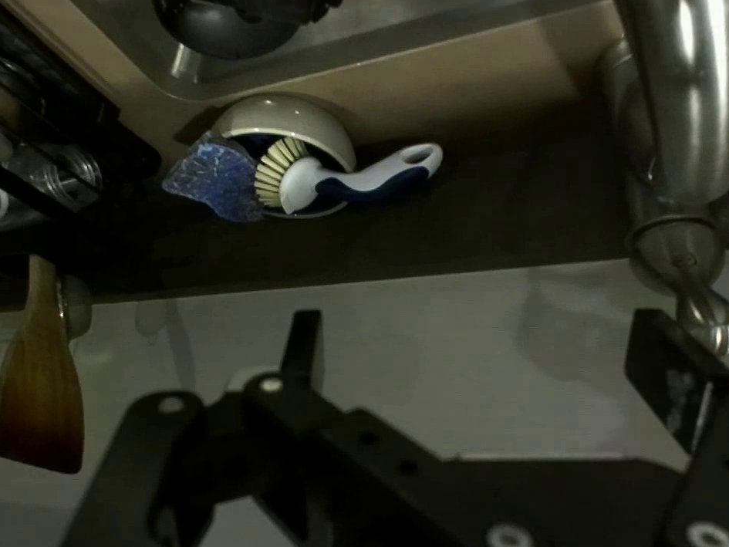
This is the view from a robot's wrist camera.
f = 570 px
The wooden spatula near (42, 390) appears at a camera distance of 0.410 metres.
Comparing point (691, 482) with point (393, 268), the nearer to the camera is point (691, 482).
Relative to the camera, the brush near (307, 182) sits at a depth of 0.472 metres.
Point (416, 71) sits 0.419 metres from the camera.
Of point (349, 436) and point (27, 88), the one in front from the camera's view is point (349, 436).
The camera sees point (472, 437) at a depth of 0.445 metres.
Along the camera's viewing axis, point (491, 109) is 0.451 metres out.
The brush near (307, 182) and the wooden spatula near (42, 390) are 0.252 metres apart.
